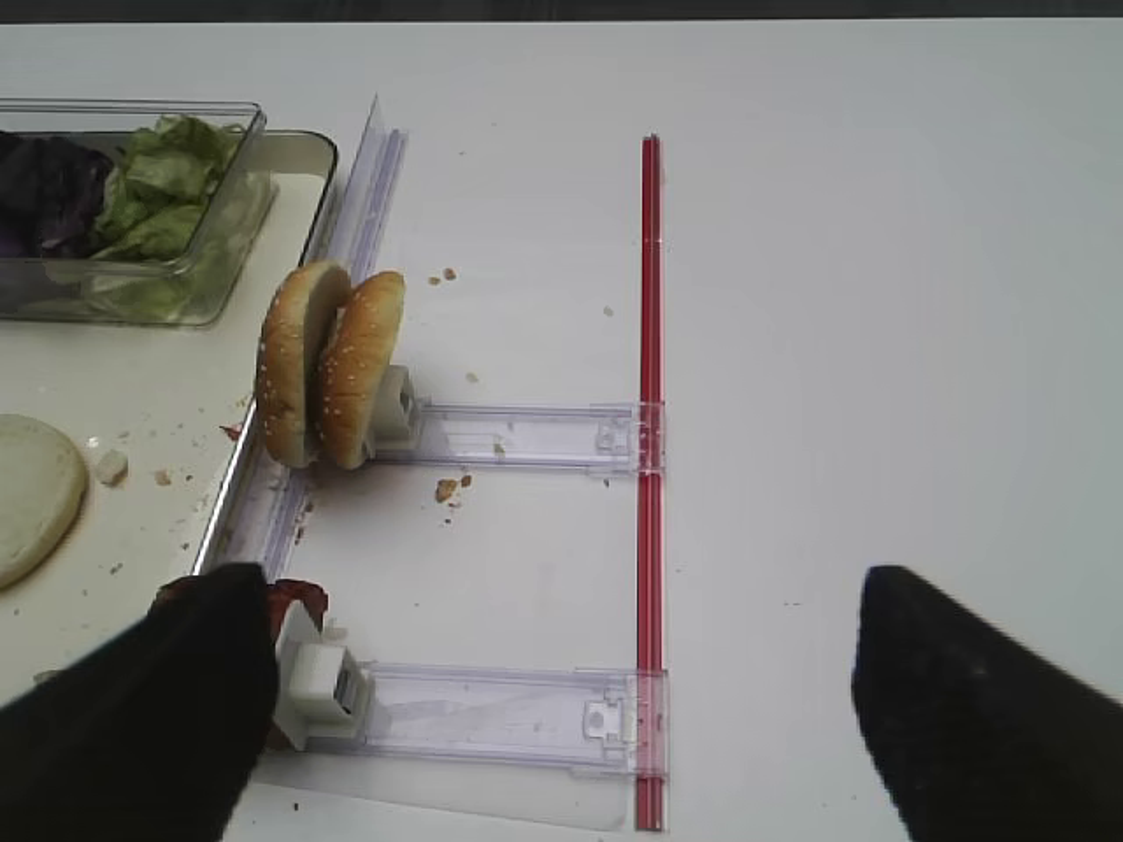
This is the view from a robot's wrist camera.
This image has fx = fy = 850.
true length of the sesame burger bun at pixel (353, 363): 8 cm
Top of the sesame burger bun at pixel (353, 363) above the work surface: 9 cm
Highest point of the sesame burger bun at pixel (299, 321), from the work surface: 10 cm
